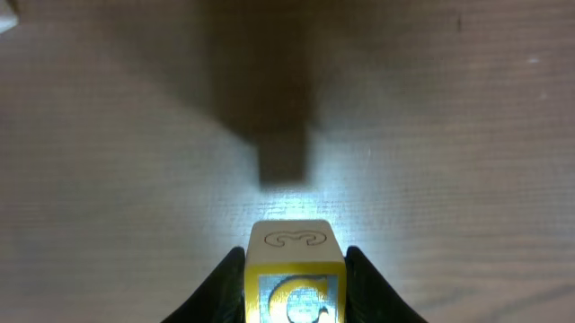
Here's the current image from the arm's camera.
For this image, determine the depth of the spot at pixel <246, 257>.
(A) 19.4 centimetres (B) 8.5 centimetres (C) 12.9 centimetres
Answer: B
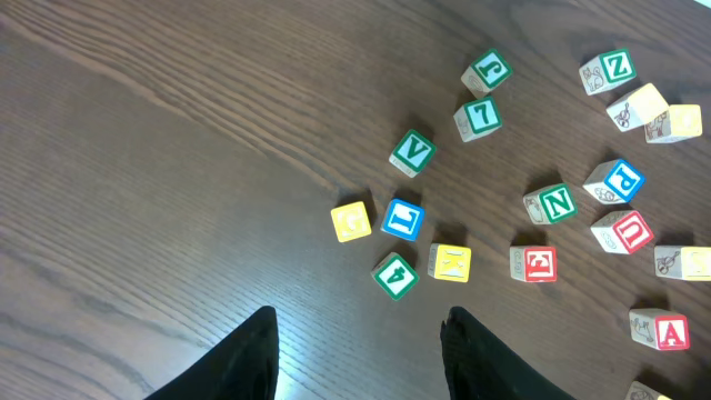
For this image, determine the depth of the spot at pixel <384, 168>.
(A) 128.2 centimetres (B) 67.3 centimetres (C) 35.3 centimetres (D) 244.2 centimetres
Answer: C
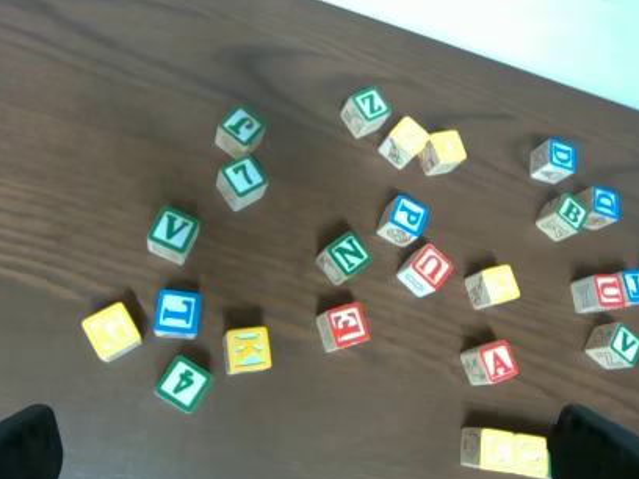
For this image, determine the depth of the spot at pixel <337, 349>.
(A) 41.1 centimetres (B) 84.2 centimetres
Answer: A
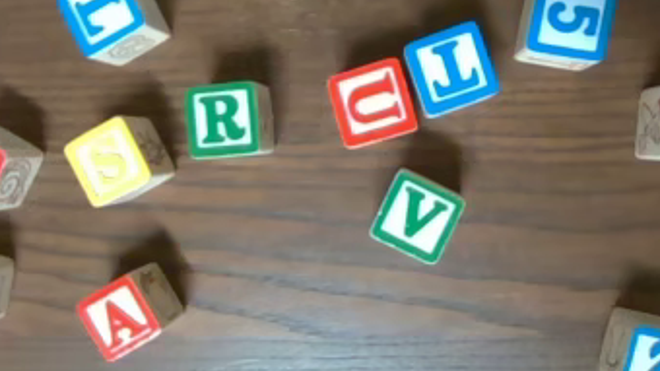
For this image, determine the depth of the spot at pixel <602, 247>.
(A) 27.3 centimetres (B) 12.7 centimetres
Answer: A
